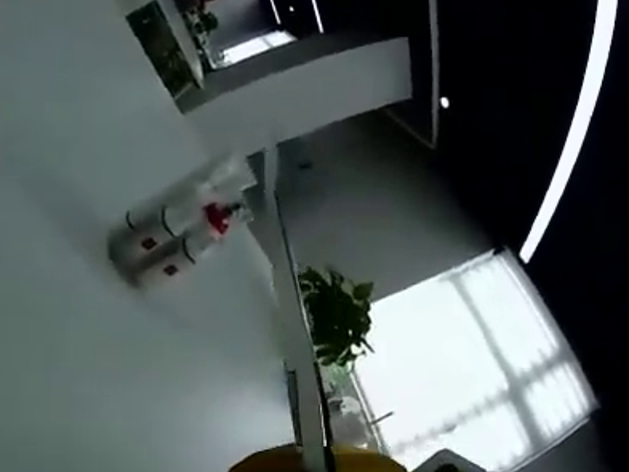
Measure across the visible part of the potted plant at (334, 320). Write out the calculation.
Physical size ≈ 37.8 cm
Opposite edges: (332, 364), (337, 270)
Apparent size = √((337 − 332)² + (364 − 270)²) = 94 px
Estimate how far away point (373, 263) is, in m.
2.86
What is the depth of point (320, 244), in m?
3.01
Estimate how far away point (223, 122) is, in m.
2.50
